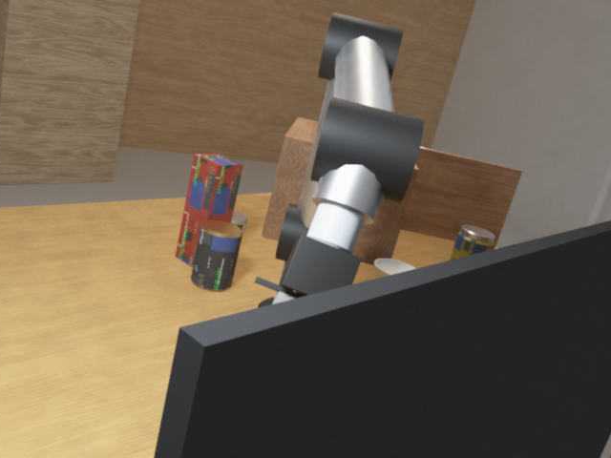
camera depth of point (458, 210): 175.2 cm
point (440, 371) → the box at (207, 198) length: 67.8 cm
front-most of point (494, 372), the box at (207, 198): Point (494, 372)
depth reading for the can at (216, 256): 107.5 cm
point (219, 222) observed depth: 111.5 cm
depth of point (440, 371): 55.0 cm
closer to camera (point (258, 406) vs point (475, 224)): Point (258, 406)
